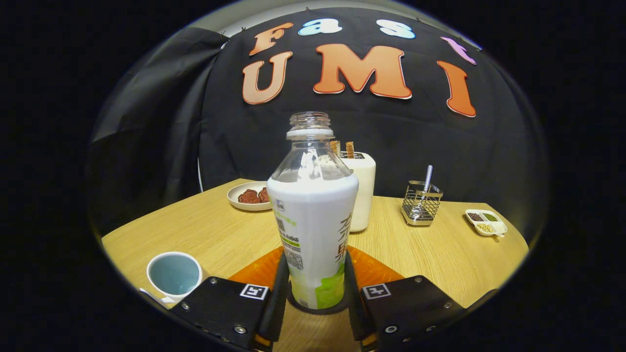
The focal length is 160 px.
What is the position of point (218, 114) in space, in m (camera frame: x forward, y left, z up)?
(0.674, 0.531, 0.423)

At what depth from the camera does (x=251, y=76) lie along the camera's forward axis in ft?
1.779

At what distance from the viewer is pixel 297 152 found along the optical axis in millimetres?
93

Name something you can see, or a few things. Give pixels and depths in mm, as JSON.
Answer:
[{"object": "orange coaster", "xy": [371, 270], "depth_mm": 95}, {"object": "wooden counter", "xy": [440, 249], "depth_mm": 227}, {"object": "uncapped bottle", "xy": [313, 230], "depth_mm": 85}]

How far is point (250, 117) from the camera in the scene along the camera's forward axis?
1.999 feet

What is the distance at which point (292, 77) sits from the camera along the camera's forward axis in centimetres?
47.6

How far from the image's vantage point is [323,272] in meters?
0.098

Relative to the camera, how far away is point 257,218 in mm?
371

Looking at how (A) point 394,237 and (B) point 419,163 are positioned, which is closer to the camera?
(A) point 394,237

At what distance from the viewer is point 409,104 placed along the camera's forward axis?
0.377 m

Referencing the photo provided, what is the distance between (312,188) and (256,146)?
0.651 metres

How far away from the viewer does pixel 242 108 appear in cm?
61.4

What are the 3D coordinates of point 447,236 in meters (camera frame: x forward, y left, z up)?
(0.259, -0.306, -0.147)

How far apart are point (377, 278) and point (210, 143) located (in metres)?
0.955

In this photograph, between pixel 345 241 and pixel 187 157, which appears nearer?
pixel 345 241

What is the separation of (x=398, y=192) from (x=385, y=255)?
317 millimetres

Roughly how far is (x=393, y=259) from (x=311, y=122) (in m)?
0.275

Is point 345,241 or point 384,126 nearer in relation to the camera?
point 345,241
